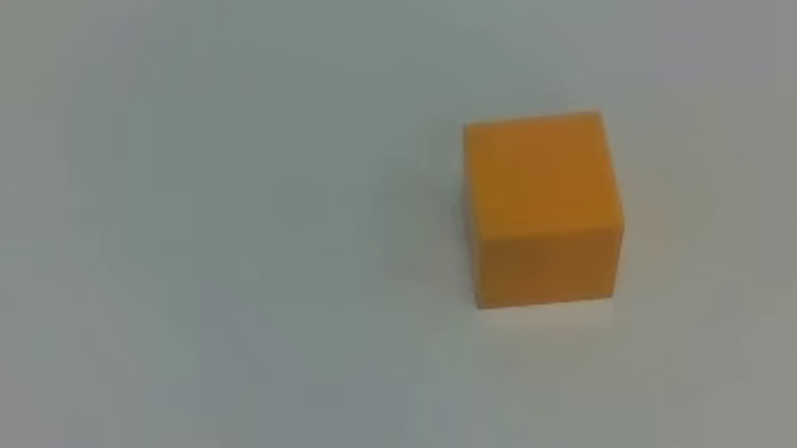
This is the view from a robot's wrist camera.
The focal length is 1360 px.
Input: Quick check: width of the orange cube?
Output: 0.040 m
Input: Depth reading at the orange cube?
Output: 0.362 m
